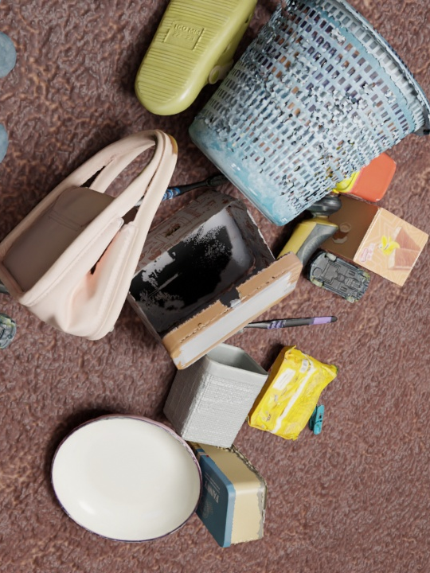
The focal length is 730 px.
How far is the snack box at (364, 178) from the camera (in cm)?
93.1
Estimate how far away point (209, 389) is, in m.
0.902
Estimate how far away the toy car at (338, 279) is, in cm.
100.6
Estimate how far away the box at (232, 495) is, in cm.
93.8
